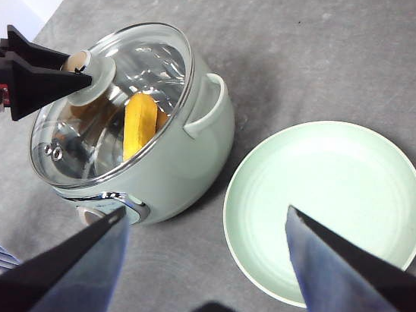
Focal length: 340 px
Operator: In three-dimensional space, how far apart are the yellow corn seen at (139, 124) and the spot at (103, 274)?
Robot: 34.4 cm
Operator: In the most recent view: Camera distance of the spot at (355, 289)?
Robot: 8.5 cm
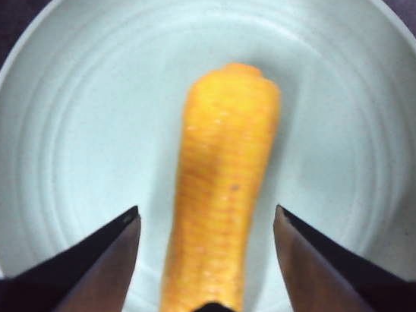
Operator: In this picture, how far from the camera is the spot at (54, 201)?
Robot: 17.0 cm
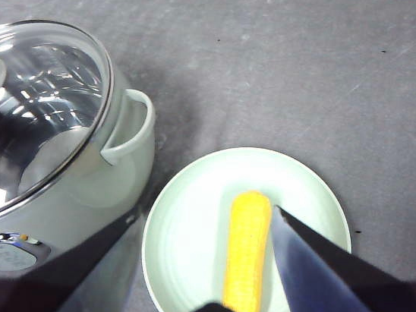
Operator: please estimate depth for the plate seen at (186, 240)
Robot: 36.2 cm
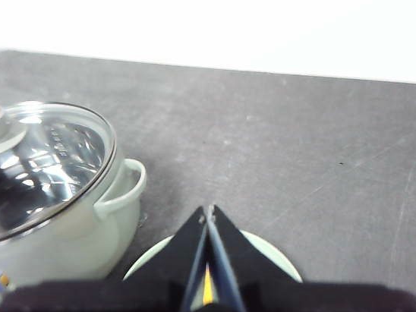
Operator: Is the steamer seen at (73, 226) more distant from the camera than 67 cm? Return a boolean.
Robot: false
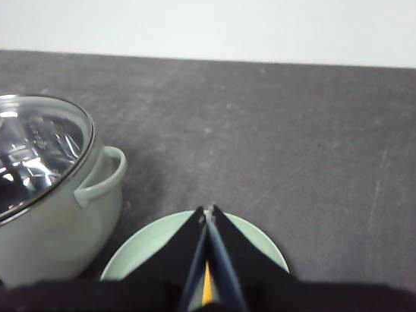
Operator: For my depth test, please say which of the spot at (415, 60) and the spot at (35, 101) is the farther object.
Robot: the spot at (415, 60)
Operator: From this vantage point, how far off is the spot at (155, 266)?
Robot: 8.5 cm
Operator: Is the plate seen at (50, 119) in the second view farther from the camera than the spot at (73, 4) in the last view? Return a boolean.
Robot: false
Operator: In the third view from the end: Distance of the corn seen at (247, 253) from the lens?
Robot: 30.7 cm
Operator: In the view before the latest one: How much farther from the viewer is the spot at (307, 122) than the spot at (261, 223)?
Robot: 16.2 cm
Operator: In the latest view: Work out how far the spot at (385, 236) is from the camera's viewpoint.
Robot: 40.2 cm
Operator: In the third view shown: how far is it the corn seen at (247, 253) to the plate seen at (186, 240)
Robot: 8.0 cm
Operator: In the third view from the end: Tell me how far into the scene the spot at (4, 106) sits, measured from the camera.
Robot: 38.4 cm
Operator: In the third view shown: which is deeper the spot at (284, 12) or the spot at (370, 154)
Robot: the spot at (284, 12)
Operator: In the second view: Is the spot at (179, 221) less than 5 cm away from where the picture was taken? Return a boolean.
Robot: false
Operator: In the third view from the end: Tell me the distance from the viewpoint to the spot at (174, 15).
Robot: 55.3 cm
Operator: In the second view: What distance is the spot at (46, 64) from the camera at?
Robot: 15.8 cm
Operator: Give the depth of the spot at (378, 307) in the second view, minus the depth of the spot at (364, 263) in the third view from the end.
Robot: -2.9 cm
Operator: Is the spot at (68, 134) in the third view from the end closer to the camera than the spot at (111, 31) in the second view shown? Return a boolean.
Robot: false
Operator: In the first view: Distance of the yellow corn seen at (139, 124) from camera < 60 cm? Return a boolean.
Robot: true
